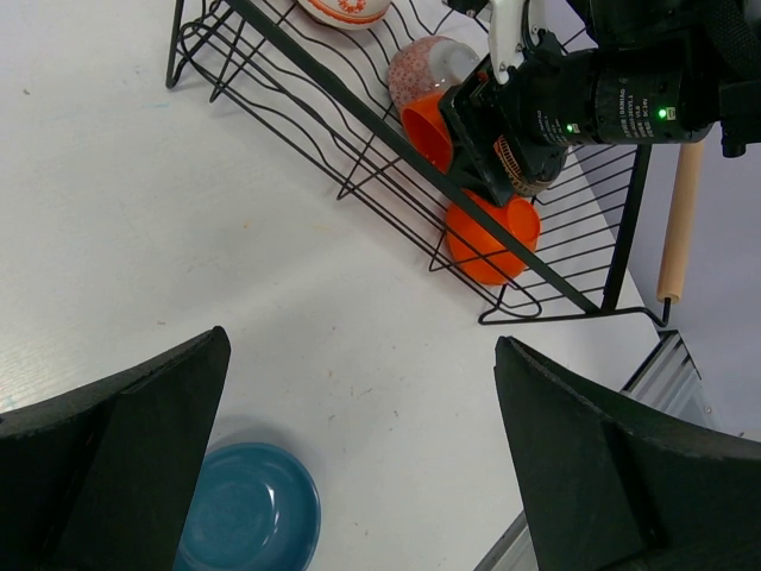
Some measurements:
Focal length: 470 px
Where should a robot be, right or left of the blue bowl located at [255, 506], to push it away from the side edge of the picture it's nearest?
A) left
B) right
A)
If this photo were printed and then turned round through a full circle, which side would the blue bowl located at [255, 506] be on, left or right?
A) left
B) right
A)
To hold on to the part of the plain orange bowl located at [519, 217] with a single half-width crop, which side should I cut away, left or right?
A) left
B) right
A)
